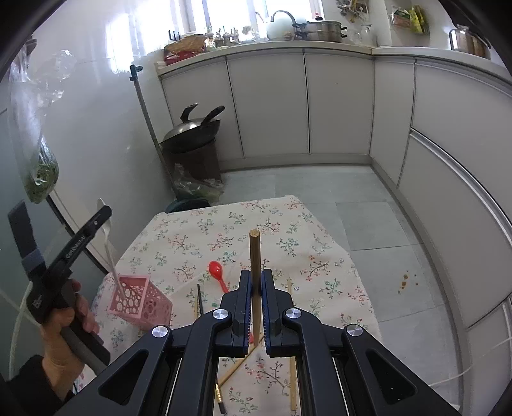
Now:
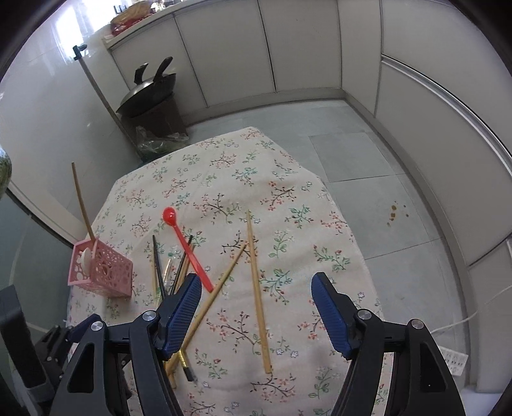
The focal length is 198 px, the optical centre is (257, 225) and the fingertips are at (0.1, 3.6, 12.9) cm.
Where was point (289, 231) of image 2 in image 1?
[322, 300]
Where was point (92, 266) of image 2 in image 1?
[142, 303]
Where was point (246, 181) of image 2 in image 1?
[289, 252]
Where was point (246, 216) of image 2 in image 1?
[287, 283]
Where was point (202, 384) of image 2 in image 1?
out of view
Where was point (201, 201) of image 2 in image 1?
[248, 263]
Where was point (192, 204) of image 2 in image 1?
[238, 264]
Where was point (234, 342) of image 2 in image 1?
[267, 385]
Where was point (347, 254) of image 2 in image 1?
[366, 322]
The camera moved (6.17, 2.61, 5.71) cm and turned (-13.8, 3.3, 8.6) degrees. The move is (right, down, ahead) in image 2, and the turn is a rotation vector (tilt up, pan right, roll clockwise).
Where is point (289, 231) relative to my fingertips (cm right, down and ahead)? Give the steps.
Match in image 1: (322, 300)
Lens distortion: too large to triangulate
Depth ~ 28.7 cm
Right of the camera = (x - centre x) * depth / focal length = (289 - 257) * 28.7 / 198 = 4.6 cm
Down from the camera = (y - centre y) * depth / focal length = (231 - 225) * 28.7 / 198 = 0.9 cm
Offset = (right, down, depth) - fingertips = (4.6, 0.9, 28.7) - (0.1, 3.6, 12.9) = (4.5, -2.7, 15.8) cm
Between the fingers? no
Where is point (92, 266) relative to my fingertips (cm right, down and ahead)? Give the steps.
Match in image 1: (142, 303)
Lens distortion: too large to triangulate
Depth ~ 20.5 cm
Right of the camera ~ -23.7 cm
Down from the camera ~ 5.9 cm
Offset = (right, down, depth) - fingertips = (-23.7, 5.9, 20.5) - (0.1, 3.6, 12.9) = (-23.8, 2.3, 7.6) cm
Between the fingers? no
